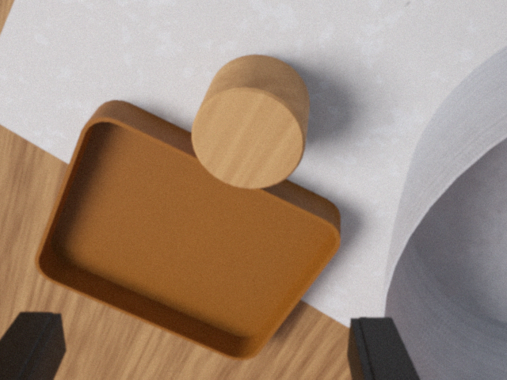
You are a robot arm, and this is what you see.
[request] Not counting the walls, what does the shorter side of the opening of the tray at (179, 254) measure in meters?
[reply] 0.109
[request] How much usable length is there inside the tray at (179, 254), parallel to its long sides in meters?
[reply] 0.128
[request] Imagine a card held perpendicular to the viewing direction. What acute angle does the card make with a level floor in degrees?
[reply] 34
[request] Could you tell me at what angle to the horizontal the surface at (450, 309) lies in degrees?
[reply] 78
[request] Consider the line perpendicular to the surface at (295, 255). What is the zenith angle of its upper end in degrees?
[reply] 0
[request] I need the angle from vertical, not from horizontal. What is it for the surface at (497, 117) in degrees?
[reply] 8
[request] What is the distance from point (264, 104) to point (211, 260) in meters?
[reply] 0.121
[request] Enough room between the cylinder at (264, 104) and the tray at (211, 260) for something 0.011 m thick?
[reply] No.
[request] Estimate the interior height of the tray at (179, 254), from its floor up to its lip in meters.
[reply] 0.016
